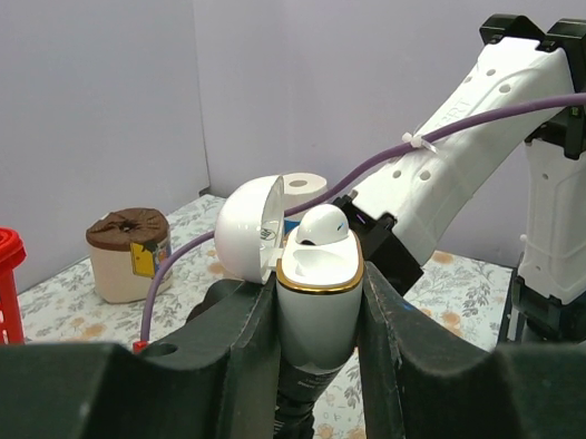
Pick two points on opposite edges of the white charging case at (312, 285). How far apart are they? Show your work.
True size ~ 5.2 cm
Opposite edges: (243, 184), (353, 345)
Apparent size = sqrt((353 - 243)**2 + (345 - 184)**2) = 195 px
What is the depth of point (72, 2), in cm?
71.1
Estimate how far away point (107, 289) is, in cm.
67.0
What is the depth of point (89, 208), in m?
0.821
